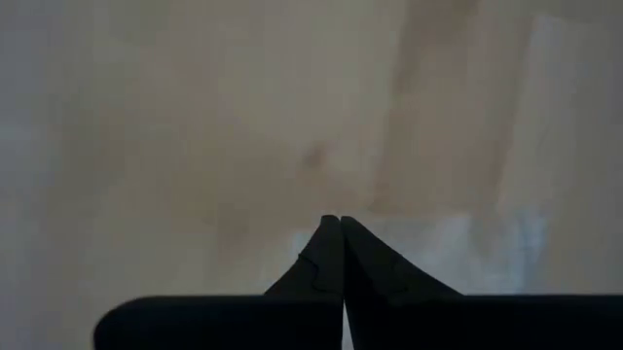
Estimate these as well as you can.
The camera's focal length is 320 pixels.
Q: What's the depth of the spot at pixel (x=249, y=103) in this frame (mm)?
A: 175 mm.
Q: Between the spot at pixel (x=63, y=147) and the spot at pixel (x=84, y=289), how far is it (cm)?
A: 7.6 cm.
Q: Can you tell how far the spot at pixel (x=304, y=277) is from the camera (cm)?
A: 6.5 cm.
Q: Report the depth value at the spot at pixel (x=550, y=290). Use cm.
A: 21.3 cm.
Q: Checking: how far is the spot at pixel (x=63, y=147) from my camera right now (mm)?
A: 161 mm.
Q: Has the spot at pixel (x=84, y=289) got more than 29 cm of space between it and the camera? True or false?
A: False.
